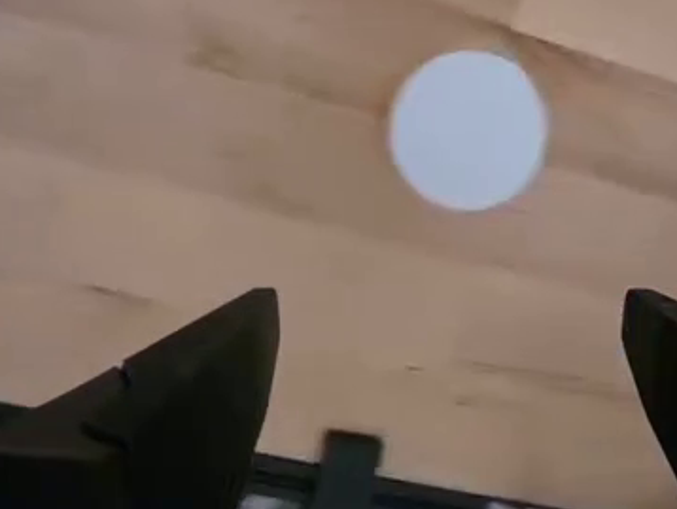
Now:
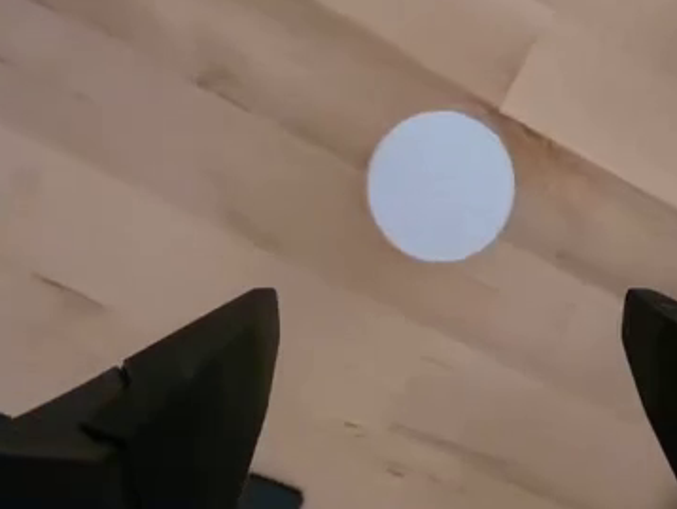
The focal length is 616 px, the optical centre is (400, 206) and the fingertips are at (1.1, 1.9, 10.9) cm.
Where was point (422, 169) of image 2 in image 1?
[449, 121]
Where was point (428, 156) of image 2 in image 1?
[450, 103]
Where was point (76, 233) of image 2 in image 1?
[104, 237]
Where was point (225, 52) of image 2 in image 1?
[220, 25]
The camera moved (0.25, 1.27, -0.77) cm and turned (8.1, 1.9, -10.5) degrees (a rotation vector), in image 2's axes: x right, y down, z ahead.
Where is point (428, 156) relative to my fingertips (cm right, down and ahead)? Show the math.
In image 1: (450, 103)
Lens distortion: small
Without the rotation = (450, 103) rotated by (-8.1, -1.9, 10.5) degrees = (439, 199)
Disparity in y = 199 - 156 = 43 px
Pixels from centre = 199 - 206 = -7 px
Depth = (focal length × move down - pixels from centre × move ahead) / disparity = (616 × 1.27 - (-7) × (-0.77)) / 43 = (782.32 - 5.39) / 43 = 776.93 / 43 = 18.1 cm
Right of the camera = (x - centre x) × depth / focal length = (428 - 400) × 18.1 / 616 = 0.8 cm
Down from the camera = (y - centre y) × depth / focal length = (156 - 206) × 18.1 / 616 = -1.5 cm
Offset = (right, down, depth) - fingertips = (0.8, -1.5, 18.1) - (1.1, 1.9, 10.9) = (-0.3, -3.4, 7.2) cm
Between the fingers? no
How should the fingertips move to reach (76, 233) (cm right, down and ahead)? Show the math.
In image 1: (104, 237)
Lens distortion: small
Without the rotation = (104, 237) rotated by (-8.1, -1.9, 10.5) degrees = (66, 268)
Disparity in y = 268 - 233 = 35 px
Pixels from centre = 268 - 206 = 62 px
Depth = (focal length × move down - pixels from centre × move ahead) / disparity = (616 × 1.27 - 62 × (-0.77)) / 35 = (782.32 - (-47.74)) / 35 = 830.06 / 35 = 23.7 cm
Right of the camera = (x - centre x) × depth / focal length = (76 - 400) × 23.7 / 616 = -12.5 cm
Down from the camera = (y - centre y) × depth / focal length = (233 - 206) × 23.7 / 616 = 1.0 cm
Offset = (right, down, depth) - fingertips = (-12.5, 1.0, 23.7) - (1.1, 1.9, 10.9) = (-13.6, -0.9, 12.8) cm
Between the fingers? no
